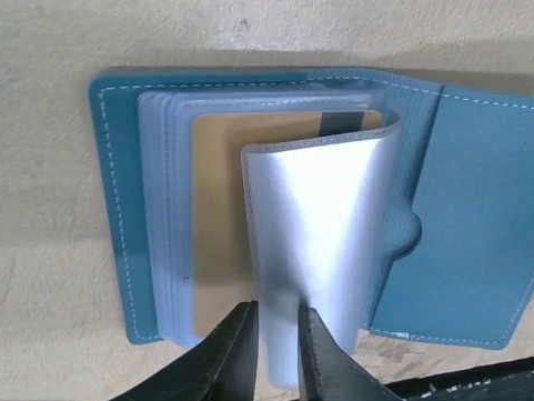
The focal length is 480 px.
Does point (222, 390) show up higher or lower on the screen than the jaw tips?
Point (222, 390) is lower in the picture.
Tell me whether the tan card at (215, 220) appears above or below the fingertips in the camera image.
The tan card at (215, 220) appears above the fingertips in the camera image.
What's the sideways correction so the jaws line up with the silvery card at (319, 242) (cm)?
About 1.3 cm right.
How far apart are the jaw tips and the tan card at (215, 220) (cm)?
Around 3.4 cm to the tan card at (215, 220).
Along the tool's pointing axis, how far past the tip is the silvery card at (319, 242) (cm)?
Estimated 1.1 cm.
